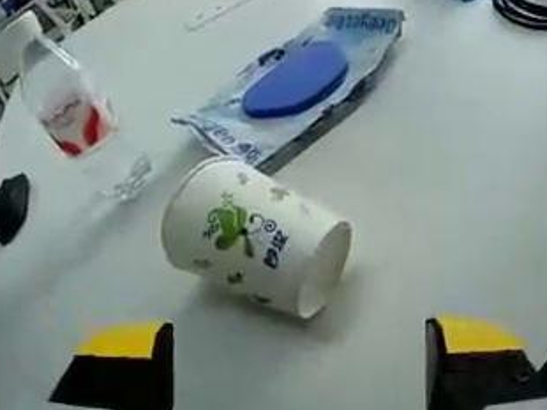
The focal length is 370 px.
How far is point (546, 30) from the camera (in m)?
0.290
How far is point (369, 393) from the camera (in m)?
0.150
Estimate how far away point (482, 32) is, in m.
0.314
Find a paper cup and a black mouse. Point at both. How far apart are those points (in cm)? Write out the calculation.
Paper cup: pixel (237, 228), depth ≈ 17.0 cm
Black mouse: pixel (4, 214), depth ≈ 31.7 cm
Difference in the image plane ≈ 30.4 cm
Depth difference = 31.7 - 17.0 = 14.7 cm
Straight-line distance = √(difference in the image plane² + depth difference²) = √(30.4² + 14.7²) = 33.8 cm
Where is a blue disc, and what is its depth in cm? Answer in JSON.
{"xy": [314, 69], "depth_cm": 32.3}
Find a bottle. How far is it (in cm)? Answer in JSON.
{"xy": [74, 117], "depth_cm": 23.2}
